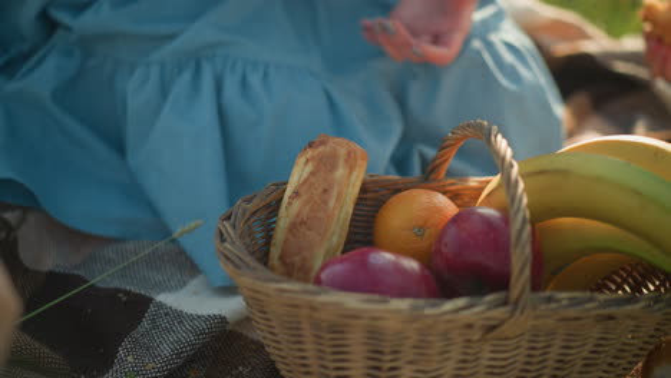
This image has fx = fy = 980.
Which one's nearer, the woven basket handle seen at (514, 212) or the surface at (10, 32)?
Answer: the woven basket handle seen at (514, 212)
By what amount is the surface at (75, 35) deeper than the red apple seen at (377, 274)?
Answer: 390 mm
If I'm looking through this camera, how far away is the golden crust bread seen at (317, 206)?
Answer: 807 mm
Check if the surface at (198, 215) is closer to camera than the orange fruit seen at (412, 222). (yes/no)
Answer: no
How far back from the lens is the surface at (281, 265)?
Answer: 795 mm
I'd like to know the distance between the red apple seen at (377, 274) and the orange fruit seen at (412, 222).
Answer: 118 mm
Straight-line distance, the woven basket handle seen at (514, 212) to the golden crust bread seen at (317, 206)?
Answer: 184 mm
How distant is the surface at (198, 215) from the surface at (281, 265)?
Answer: 268 mm
